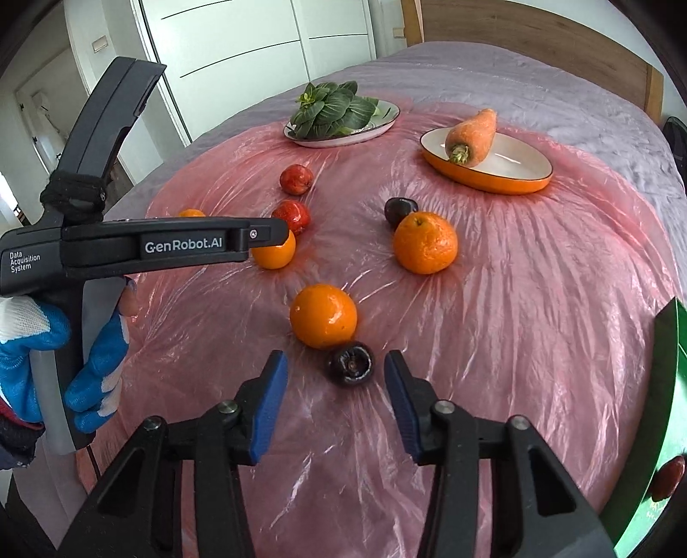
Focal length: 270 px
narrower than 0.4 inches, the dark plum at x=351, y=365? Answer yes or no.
No

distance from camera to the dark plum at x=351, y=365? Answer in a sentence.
I'd estimate 5.3 inches.

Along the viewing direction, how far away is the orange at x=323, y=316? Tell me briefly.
5.7 inches.

